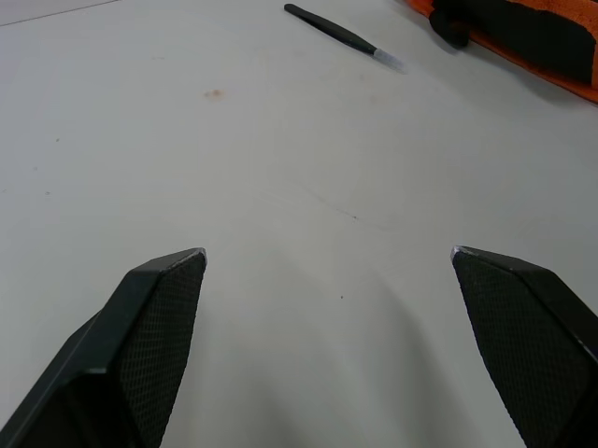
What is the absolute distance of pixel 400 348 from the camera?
12.4cm

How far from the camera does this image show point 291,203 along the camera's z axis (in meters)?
0.159

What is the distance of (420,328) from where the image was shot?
0.128 meters

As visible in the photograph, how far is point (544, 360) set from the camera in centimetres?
6.5

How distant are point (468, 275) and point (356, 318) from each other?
0.155ft

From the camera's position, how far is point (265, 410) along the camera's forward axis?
110 millimetres

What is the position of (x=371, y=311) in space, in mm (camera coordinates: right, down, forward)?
(26, 32, 132)

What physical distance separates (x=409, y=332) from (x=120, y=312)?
9.7 centimetres

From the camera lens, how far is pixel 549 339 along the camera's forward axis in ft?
0.208

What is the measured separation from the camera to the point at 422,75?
0.220 metres

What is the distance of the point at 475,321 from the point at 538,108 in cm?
17.2

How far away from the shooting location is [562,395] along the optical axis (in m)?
0.061

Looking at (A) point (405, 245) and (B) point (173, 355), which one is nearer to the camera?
(B) point (173, 355)

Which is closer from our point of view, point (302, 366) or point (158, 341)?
point (158, 341)

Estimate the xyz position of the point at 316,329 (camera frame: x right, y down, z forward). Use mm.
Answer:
(6, 37, 127)

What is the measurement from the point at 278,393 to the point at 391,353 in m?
0.040

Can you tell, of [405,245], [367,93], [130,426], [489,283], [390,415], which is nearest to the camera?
[130,426]

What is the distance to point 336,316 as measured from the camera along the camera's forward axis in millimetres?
130

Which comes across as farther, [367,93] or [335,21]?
[335,21]

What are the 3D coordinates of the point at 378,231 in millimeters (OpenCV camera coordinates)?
(33, 4, 152)

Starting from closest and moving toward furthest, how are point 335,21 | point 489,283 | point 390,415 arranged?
point 489,283
point 390,415
point 335,21

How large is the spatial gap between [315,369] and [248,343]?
0.023 meters
